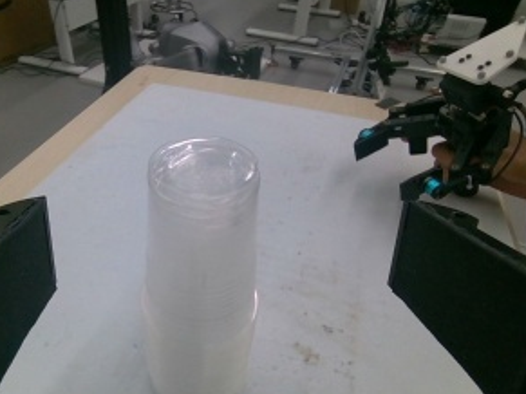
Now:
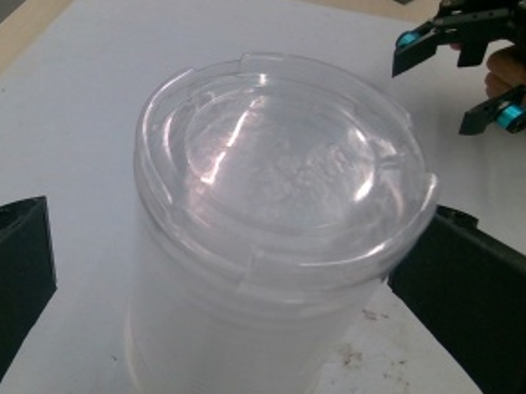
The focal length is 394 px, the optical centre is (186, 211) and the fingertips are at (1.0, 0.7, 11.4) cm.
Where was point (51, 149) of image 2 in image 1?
[100, 208]
